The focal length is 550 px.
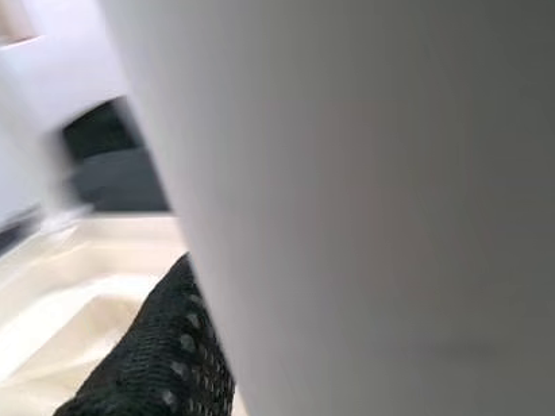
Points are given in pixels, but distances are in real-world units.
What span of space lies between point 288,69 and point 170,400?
0.04m

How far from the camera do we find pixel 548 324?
0.163 feet

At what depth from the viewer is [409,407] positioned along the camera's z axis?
0.181 ft

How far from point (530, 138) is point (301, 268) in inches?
0.96

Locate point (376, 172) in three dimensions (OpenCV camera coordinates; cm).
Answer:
(0.9, -0.3, 4.7)

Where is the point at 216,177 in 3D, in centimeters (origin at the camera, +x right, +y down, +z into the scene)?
(-0.6, -0.3, 5.7)

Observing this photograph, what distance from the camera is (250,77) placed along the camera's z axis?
4.9cm

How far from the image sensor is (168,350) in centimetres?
6.7

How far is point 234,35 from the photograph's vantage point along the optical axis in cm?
4.8

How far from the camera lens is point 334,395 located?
0.192 feet

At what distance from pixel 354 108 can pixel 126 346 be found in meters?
0.04

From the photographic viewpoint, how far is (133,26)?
0.06 m

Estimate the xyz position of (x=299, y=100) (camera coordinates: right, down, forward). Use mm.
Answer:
(2, -9, 47)

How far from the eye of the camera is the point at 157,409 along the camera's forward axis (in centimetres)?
6.1

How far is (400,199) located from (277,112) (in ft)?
0.04

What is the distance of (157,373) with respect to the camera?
0.209 feet

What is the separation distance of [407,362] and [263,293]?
0.67 inches
